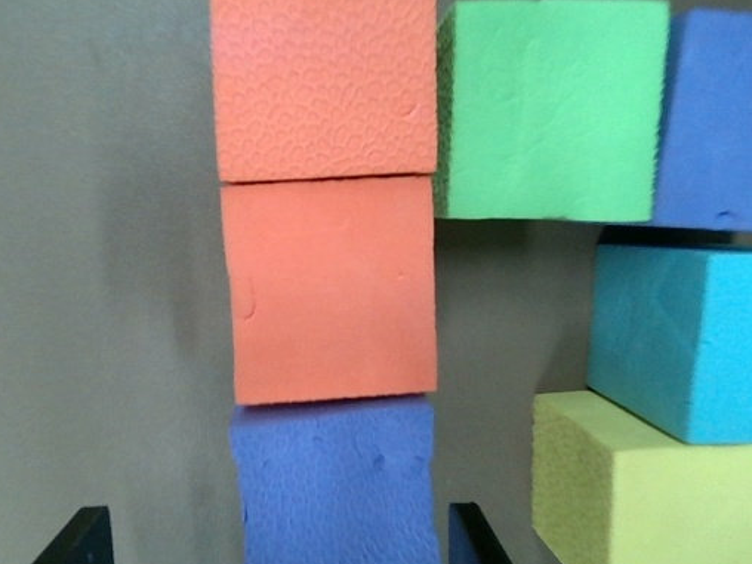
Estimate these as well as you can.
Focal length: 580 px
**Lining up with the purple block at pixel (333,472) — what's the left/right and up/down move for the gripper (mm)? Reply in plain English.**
Needs 15 millimeters right and 10 millimeters up to point at the purple block at pixel (333,472).

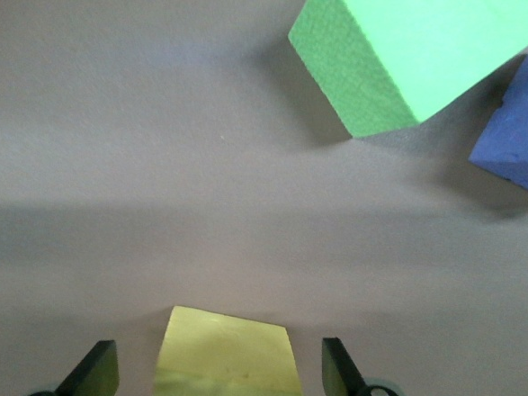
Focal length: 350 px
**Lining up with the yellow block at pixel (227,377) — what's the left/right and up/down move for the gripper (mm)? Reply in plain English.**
Needs 4 millimeters right and 2 millimeters down to point at the yellow block at pixel (227,377).

